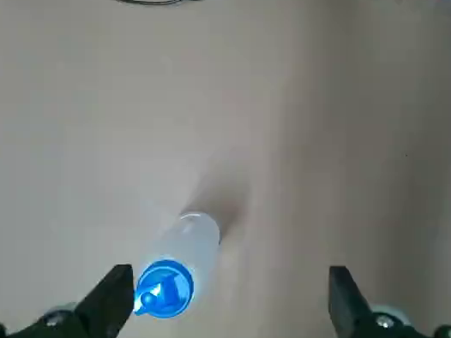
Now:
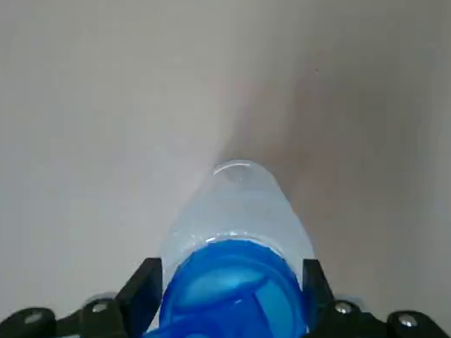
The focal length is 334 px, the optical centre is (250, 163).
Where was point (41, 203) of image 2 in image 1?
[73, 234]
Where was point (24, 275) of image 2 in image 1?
[59, 280]
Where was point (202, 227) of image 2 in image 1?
[162, 253]
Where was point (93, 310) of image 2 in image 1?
on the gripper
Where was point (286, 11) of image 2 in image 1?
[226, 123]
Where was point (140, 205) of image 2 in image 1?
[134, 237]
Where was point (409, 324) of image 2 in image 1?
on the gripper
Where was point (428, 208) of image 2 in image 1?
[313, 242]
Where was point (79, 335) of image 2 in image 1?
on the gripper
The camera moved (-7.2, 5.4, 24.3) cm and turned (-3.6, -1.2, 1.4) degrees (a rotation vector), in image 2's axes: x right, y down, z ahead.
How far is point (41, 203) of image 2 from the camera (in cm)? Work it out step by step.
In image 1: (73, 234)
Lens distortion: small
Corrected for the turn = (73, 234) rotated by (3.6, 1.2, -1.4) degrees = (85, 216)
Parallax in x = 85 − 41 = 44 px
Pixels from centre = 85 − 250 = -165 px
Depth = (focal length × move right − pixels from centre × move ahead) ÷ parallax = (334 × (-7.2) − (-165) × 24.3) ÷ 44 = (-2404.8 − (-4009.5)) ÷ 44 = 1604.7 ÷ 44 = 36.5 cm
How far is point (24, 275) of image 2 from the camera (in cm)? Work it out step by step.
In image 1: (59, 280)
Lens distortion: small
Corrected for the turn = (59, 280) rotated by (3.6, 1.2, -1.4) degrees = (74, 260)
Parallax in x = 74 − 24 = 50 px
Pixels from centre = 74 − 250 = -176 px
Depth = (focal length × move right − pixels from centre × move ahead) ÷ parallax = (334 × (-7.2) − (-176) × 24.3) ÷ 50 = (-2404.8 − (-4276.8)) ÷ 50 = 1872 ÷ 50 = 37.4 cm
